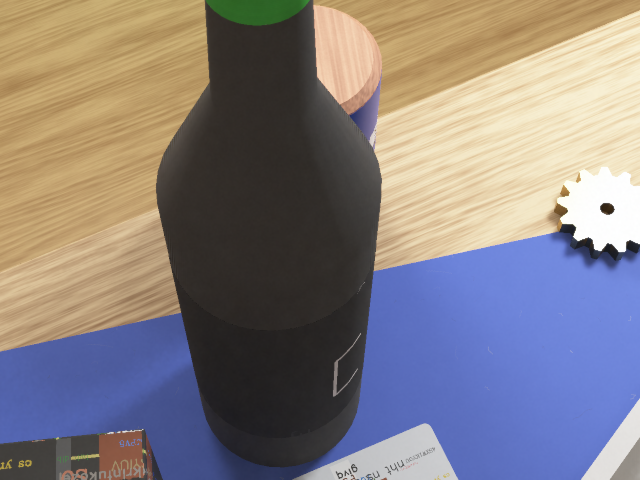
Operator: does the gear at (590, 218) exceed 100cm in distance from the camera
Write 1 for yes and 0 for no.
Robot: 0
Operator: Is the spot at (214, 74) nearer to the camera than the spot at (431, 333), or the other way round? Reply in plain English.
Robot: The spot at (214, 74).
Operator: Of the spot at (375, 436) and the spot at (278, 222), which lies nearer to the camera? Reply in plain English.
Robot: The spot at (278, 222) sits closer.
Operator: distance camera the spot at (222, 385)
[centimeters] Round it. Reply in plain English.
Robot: It's roughly 45cm from the lens.
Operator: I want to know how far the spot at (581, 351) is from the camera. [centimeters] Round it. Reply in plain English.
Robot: Maybe 55cm.
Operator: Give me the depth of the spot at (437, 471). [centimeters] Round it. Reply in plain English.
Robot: Close to 52cm.
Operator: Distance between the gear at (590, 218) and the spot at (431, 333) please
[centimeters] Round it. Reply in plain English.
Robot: Best guess: 10cm.
